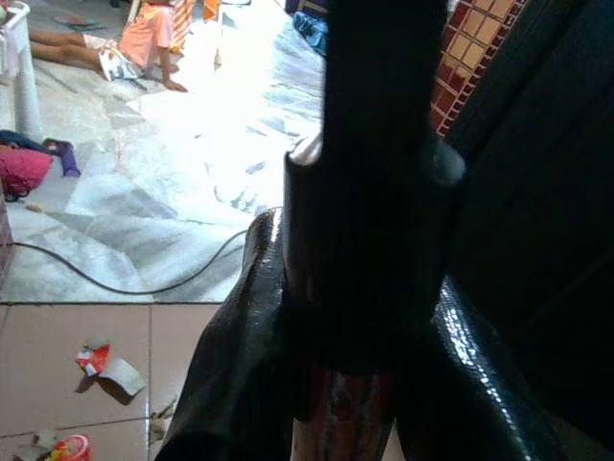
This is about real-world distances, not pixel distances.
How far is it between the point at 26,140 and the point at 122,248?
0.459 metres

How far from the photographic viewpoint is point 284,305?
2.49 inches

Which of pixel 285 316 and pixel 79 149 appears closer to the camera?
pixel 285 316

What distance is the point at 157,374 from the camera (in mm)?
830

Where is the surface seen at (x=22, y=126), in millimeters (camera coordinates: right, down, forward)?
(-847, -301, 1150)

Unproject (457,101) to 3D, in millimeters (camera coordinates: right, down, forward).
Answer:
(311, -273, 843)

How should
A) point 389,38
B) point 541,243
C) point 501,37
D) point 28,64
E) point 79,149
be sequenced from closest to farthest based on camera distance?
1. point 389,38
2. point 501,37
3. point 541,243
4. point 28,64
5. point 79,149

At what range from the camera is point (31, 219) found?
100.5 cm

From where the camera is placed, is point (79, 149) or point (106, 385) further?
point (79, 149)

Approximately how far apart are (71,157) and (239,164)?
0.538m

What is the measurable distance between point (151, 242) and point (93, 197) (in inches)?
9.18

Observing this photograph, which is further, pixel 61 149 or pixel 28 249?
pixel 61 149

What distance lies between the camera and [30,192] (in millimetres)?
1066

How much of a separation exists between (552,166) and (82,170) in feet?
4.143

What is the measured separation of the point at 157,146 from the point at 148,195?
27.3 cm

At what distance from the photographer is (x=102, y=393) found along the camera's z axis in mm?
770

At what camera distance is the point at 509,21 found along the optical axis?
2.443 ft

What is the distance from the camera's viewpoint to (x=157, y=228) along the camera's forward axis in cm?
112.4

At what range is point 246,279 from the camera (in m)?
0.068

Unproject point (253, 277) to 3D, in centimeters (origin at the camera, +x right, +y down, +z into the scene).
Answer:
(-1.0, 0.8, 6.8)

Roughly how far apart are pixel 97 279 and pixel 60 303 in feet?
0.323

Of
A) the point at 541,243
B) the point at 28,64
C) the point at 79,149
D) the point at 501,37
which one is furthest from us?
the point at 79,149

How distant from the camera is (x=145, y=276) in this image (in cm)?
99.7
